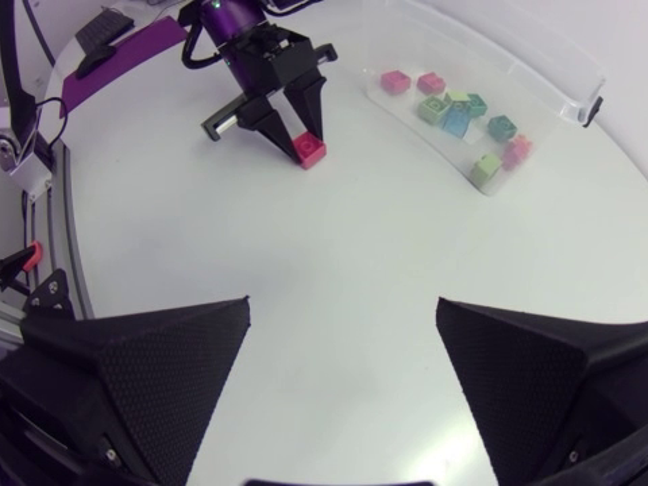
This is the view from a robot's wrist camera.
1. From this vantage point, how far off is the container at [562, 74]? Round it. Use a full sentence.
The distance between the lens and the container at [562, 74] is 10 inches.
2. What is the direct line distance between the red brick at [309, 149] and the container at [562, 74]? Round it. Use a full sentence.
The distance separating the red brick at [309, 149] and the container at [562, 74] is roughly 13 inches.
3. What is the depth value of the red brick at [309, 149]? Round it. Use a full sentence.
The distance between the lens and the red brick at [309, 149] is 13 inches.
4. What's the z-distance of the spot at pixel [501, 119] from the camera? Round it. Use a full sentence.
The spot at pixel [501, 119] sits 9 inches from the camera.
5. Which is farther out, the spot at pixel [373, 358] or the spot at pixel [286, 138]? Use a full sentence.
Between the spot at pixel [373, 358] and the spot at pixel [286, 138], the greater distance from the camera belongs to the spot at pixel [286, 138].
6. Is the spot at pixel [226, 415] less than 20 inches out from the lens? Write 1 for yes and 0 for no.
1
